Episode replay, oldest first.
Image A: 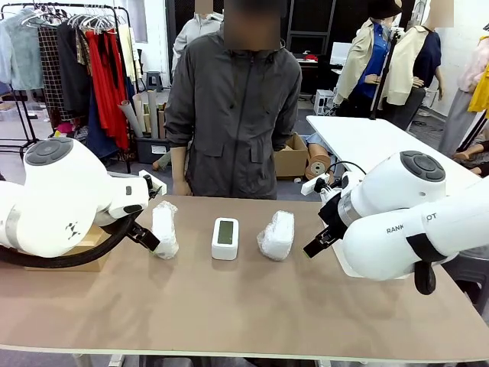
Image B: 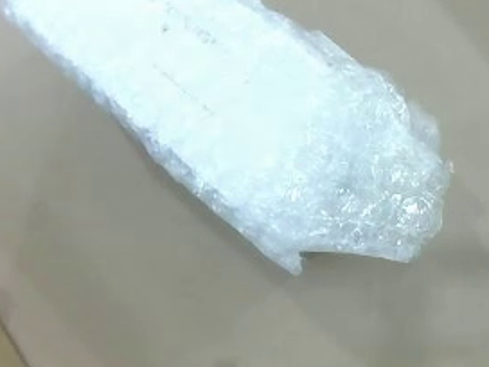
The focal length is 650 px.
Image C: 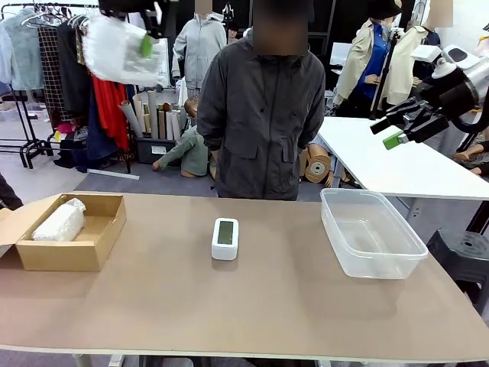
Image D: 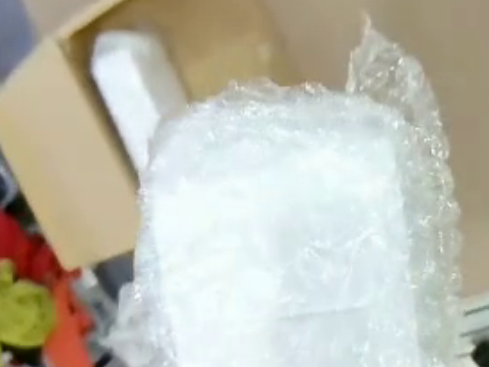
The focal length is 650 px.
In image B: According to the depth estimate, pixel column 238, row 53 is 18.8 centimetres from the camera.
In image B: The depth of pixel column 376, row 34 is 25.9 centimetres.
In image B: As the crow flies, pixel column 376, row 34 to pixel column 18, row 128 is 16.7 centimetres.
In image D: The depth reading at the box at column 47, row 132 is 71.1 centimetres.
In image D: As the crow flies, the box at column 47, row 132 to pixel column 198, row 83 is 17.7 centimetres.
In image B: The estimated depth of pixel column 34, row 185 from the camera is 28.8 centimetres.
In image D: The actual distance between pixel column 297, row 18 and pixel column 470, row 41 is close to 17.4 centimetres.
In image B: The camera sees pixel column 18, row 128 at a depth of 29.6 centimetres.
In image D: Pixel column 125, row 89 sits 64.3 centimetres from the camera.
